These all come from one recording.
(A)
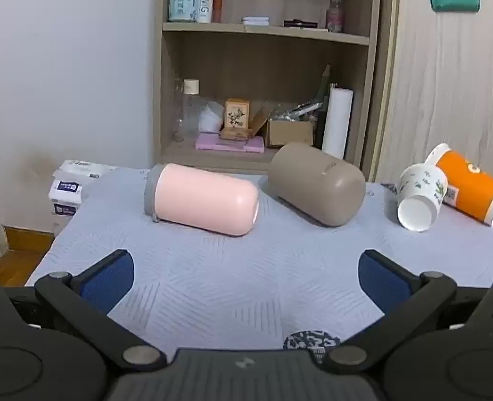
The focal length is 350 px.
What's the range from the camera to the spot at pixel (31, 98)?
Approximately 105.6 cm.
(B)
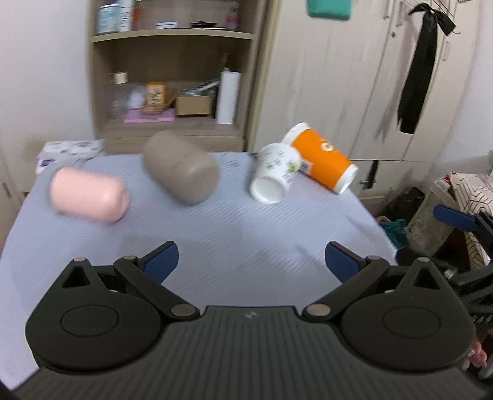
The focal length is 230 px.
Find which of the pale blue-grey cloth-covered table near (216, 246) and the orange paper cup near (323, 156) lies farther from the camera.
The orange paper cup.
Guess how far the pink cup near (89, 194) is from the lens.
Approximately 22.9 cm.
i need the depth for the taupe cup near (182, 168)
Approximately 27.4 cm.
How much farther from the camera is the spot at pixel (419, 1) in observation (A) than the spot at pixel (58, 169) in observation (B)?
25.8 cm.
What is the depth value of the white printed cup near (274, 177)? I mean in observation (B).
Approximately 31.1 cm.
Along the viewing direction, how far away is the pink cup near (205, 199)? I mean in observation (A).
Approximately 35.1 cm.
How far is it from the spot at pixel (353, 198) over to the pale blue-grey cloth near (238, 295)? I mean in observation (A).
Approximately 18.1 cm.
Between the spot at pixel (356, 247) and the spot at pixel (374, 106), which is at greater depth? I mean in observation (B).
The spot at pixel (374, 106).
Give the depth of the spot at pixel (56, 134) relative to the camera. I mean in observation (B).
Approximately 82.0 cm.
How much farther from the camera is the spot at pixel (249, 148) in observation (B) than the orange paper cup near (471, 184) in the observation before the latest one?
28.0 cm.
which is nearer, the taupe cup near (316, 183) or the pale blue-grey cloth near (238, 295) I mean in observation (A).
The pale blue-grey cloth.
